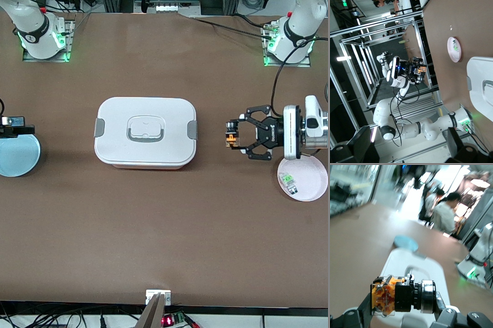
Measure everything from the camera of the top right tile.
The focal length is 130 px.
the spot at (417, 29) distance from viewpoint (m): 2.142
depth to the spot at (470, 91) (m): 0.563
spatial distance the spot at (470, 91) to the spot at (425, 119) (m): 0.594
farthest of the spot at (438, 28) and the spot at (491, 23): spot at (438, 28)
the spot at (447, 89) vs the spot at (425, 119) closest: spot at (425, 119)
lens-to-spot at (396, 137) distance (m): 0.916
